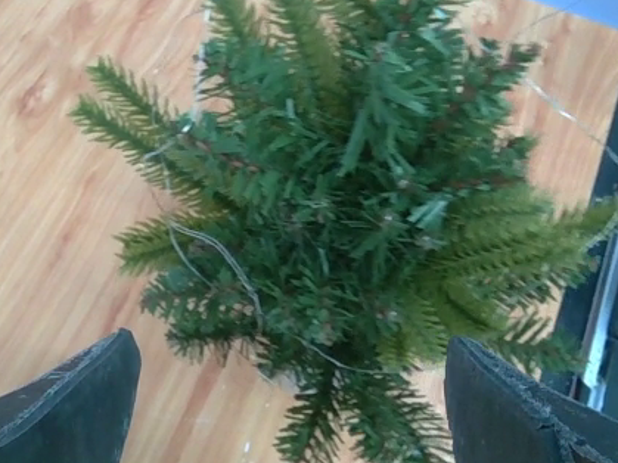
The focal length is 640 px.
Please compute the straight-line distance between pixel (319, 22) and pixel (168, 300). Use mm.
Around 129 mm, point to point.
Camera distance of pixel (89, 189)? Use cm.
I'd estimate 60.5 cm.
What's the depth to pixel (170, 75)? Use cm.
Roughly 66.7 cm.
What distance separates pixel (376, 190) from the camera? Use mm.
It's about 220 mm away.
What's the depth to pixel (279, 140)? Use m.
The depth is 0.214 m.
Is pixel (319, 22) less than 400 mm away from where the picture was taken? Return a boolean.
true
